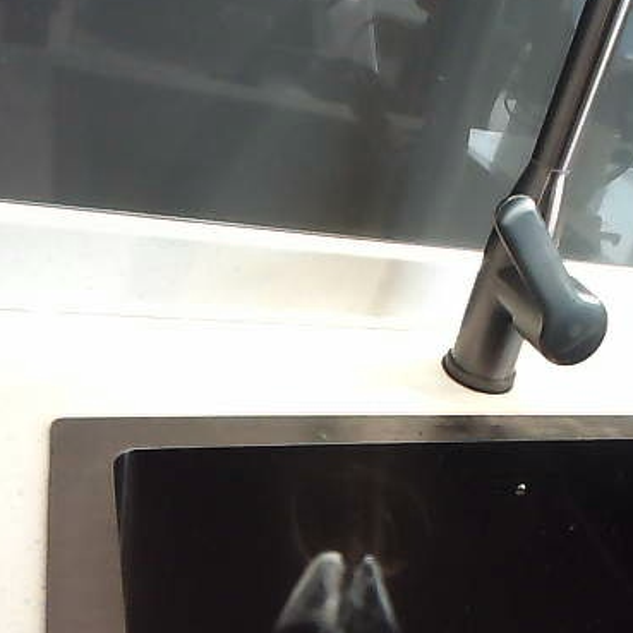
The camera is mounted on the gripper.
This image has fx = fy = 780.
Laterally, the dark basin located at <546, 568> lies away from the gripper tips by eight centimetres right.
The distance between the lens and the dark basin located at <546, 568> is forty-nine centimetres.
